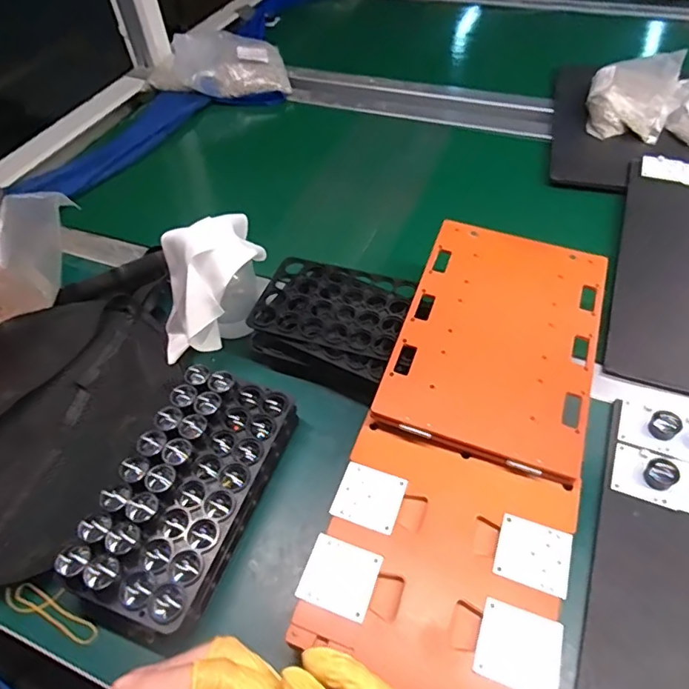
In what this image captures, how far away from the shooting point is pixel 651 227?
23.38 inches

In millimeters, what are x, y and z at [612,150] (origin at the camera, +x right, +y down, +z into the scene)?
(362, -262, 695)

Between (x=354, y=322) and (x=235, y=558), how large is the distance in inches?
8.80

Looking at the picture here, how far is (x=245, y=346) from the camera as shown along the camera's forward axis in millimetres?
525

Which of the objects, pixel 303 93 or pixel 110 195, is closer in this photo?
pixel 110 195

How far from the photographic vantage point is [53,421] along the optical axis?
46.0 centimetres

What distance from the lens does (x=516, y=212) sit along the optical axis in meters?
0.641

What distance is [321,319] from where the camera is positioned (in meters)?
0.482

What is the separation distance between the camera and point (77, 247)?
636 mm

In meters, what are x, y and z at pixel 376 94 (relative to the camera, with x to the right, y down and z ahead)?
(0.054, -0.417, 0.856)

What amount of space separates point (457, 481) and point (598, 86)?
0.640 m

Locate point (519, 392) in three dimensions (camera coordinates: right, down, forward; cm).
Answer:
(14.1, 3.8, 41.3)

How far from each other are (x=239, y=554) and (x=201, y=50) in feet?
2.773

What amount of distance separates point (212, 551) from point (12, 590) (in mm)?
157

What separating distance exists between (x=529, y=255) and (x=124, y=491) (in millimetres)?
410

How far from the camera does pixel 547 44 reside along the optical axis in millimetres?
1683

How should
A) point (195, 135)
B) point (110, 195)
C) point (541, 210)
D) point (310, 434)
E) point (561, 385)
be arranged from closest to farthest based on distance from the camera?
point (561, 385) → point (310, 434) → point (541, 210) → point (110, 195) → point (195, 135)

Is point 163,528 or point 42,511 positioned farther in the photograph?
point 42,511

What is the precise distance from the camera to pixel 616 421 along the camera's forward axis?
443 mm

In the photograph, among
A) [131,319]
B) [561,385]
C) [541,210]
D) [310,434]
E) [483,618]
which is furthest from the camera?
[541,210]

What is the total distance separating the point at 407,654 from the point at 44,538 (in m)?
0.296

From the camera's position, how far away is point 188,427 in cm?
41.1

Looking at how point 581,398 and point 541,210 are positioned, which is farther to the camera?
point 541,210
